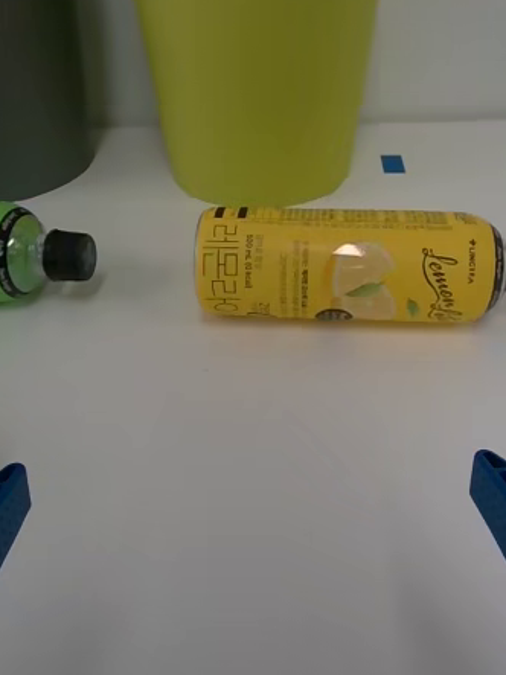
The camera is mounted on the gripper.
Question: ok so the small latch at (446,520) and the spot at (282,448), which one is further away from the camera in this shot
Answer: no small latch in view

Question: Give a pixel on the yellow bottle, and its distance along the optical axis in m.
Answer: (343,268), 0.321 m

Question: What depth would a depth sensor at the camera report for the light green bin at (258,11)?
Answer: approximately 0.366 m

